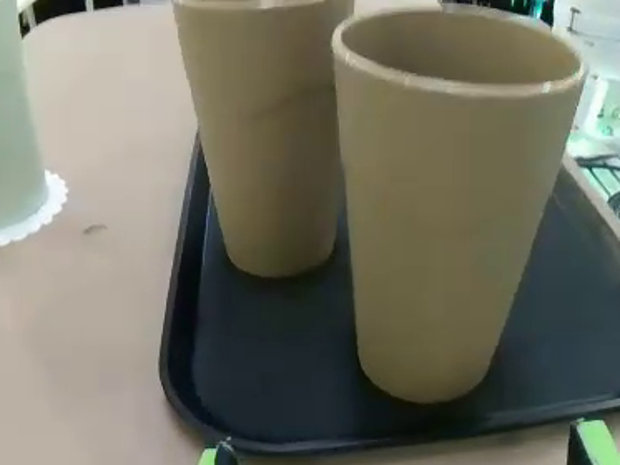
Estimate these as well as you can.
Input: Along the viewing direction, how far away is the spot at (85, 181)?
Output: About 43.2 centimetres.
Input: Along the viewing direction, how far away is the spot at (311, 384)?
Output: About 27.4 centimetres.
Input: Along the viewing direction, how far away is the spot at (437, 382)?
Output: About 25.3 centimetres.
